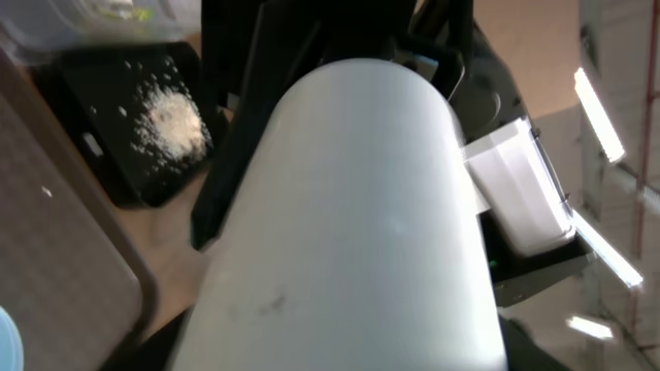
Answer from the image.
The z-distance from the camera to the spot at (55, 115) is 337 millimetres.
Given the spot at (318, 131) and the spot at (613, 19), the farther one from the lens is the spot at (613, 19).
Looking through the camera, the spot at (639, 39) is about 2804 millimetres away.
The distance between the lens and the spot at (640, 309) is 3401 millimetres.
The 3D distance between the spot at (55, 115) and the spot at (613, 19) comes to 3861 millimetres.
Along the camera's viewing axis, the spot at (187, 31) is 546 millimetres out.
